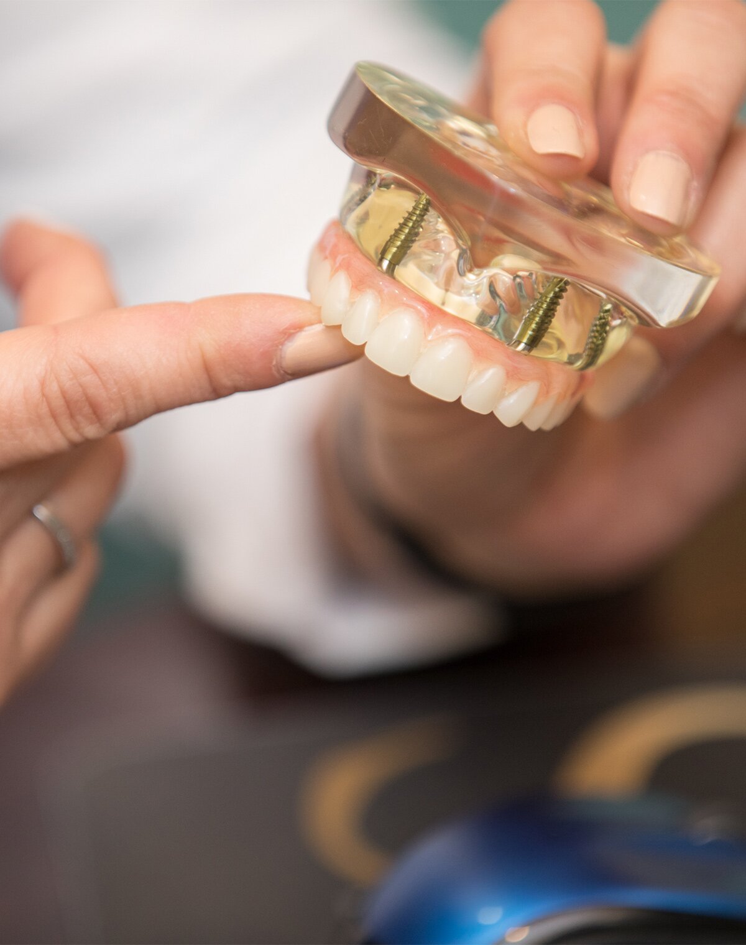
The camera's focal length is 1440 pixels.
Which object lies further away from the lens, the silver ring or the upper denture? Looks like the silver ring.
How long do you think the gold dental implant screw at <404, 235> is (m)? I'd put the gold dental implant screw at <404, 235> at 0.015 m.
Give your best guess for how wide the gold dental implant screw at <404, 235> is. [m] I'd put it at 0.004 m.
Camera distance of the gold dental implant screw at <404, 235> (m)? Roughly 0.248 m from the viewpoint.
